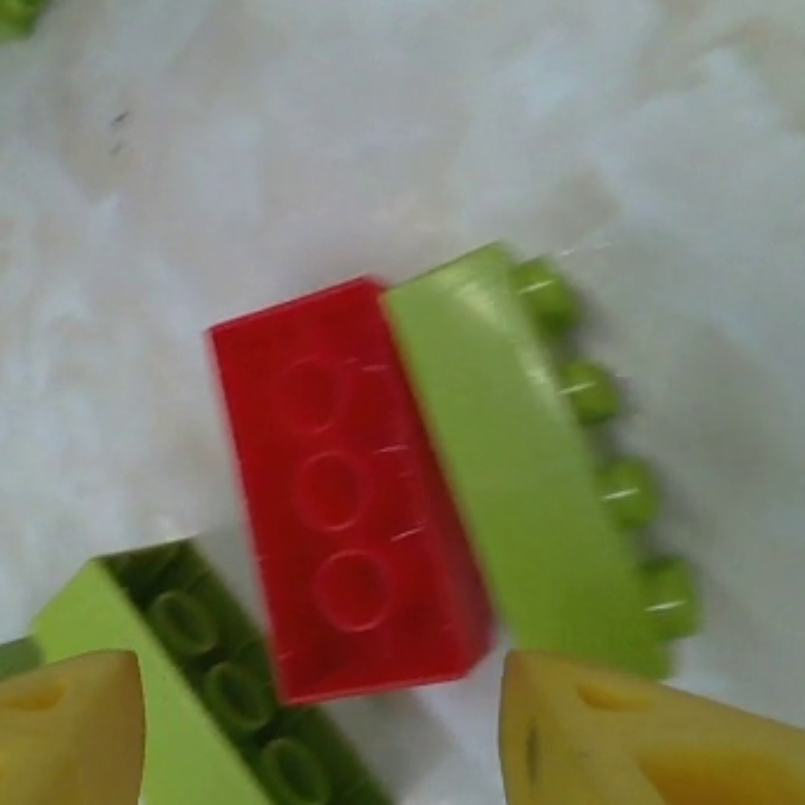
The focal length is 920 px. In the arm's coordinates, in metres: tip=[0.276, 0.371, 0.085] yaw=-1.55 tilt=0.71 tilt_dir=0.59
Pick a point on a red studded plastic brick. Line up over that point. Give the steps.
Red studded plastic brick: at (375, 597)
Going straight down, the gripper lands at: (460, 620)
Offset right in the image: about -0.014 m
Offset up in the image: about 0.002 m
Image right, in the arm's axes = (cos(yaw), sin(yaw)) = (cos(-1.55), sin(-1.55)) = (0.021, -1.000)
Image up, in the arm's axes = (-sin(yaw), cos(yaw)) = (1.000, 0.021)
Move = offset right * image right + offset up * image up = -0.014 * (0.021, -1.000) + 0.002 * (1.000, 0.021) = (0.002, 0.014) m
New position = tip + move = (0.276, 0.371) + (0.002, 0.014) = (0.278, 0.385) m
Length of the move = sqrt(0.002^2 + 0.014^2) = 0.014 m
Already lined up (within 0.02 m)? 0.014 < 0.02, so yes
